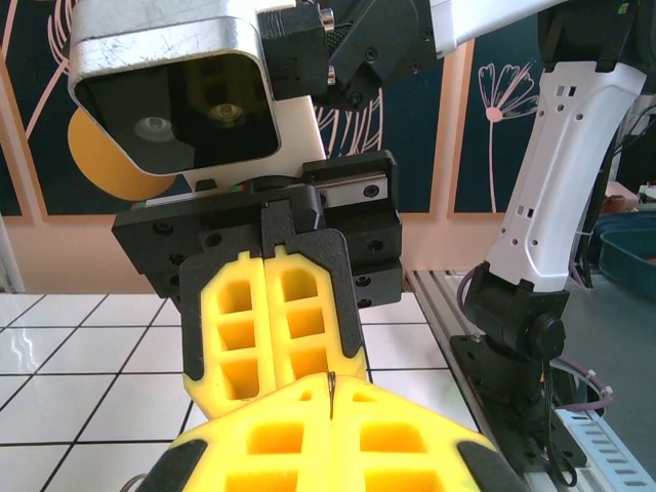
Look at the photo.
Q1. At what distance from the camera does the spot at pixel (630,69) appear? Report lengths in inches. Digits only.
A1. 12

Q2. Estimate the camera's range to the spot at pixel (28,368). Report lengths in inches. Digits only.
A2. 19

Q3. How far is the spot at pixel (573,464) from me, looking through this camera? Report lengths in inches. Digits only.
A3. 14

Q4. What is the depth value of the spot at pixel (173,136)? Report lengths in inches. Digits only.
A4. 4

